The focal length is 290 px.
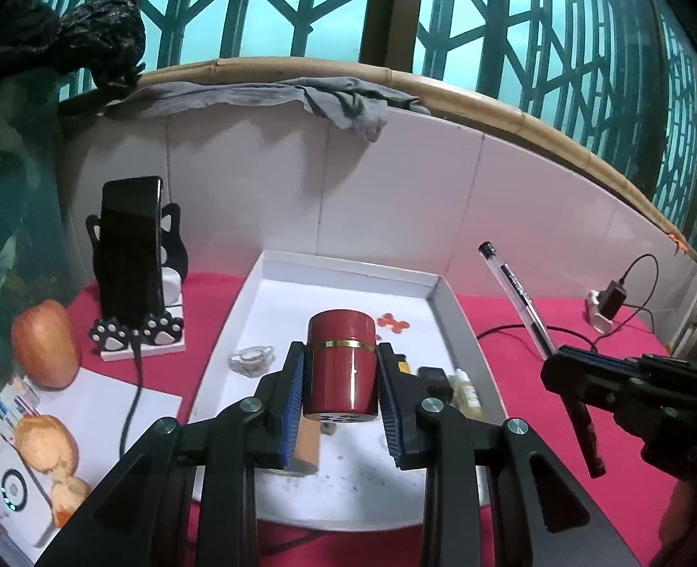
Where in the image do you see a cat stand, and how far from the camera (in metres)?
[173, 237], 0.279 metres

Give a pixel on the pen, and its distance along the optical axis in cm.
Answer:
(516, 291), 12.6 cm

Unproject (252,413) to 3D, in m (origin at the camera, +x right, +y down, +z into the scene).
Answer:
(-0.027, 0.037, 0.073)

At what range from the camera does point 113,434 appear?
0.524 feet

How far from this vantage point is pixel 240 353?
25.5 centimetres

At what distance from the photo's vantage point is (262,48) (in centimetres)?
38.3

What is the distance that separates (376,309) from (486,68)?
0.509m

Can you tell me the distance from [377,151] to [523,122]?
0.248m

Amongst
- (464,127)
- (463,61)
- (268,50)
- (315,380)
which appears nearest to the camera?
(315,380)

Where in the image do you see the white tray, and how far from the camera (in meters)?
(455,313), 0.341 meters

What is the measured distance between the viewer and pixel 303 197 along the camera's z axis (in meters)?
0.334

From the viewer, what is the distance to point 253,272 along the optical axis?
33.0 cm

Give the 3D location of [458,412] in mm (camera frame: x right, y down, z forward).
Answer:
(32, 38, 74)

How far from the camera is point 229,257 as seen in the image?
0.362m

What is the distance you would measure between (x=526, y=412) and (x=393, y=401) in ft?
0.932

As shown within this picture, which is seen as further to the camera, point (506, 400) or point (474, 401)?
point (506, 400)

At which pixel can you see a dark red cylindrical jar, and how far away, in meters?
(341, 366), 0.099 meters

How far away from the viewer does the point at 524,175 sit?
34.5 cm

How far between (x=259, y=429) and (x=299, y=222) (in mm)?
305

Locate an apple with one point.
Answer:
[46, 344]

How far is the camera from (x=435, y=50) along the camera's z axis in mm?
419

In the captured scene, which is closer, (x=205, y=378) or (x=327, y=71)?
(x=205, y=378)
